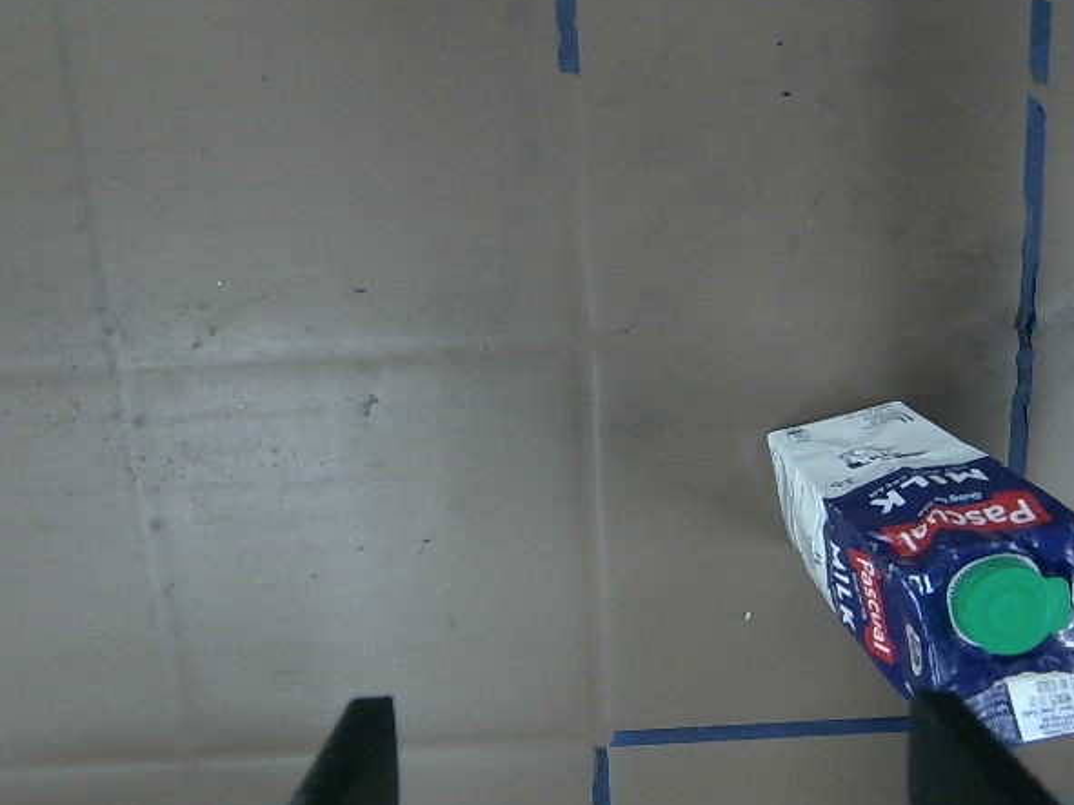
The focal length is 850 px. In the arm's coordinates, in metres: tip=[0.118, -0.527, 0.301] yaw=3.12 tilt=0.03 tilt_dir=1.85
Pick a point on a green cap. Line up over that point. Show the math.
Green cap: pixel (1007, 607)
Where the gripper would land: (602, 434)
Offset right in the picture ≈ 0.128 m
Offset up in the picture ≈ -0.027 m
Picture right, in the arm's axes = (cos(yaw), sin(yaw)) = (cos(3.12), sin(3.12)) = (-1.000, 0.022)
Picture up, in the arm's axes = (-sin(yaw), cos(yaw)) = (-0.022, -1.000)
Move = offset right × picture right + offset up × picture up = 0.128 × (-1.000, 0.022) + (-0.027) × (-0.022, -1.000) = (-0.127, 0.030) m
Target = tip + move = (0.118, -0.527) + (-0.127, 0.030) = (-0.009, -0.497) m
Length of the move = √((-0.127)² + 0.030²) = 0.130 m
Already lined up (within 0.02 m)? 0.130 ≥ 0.02, so no
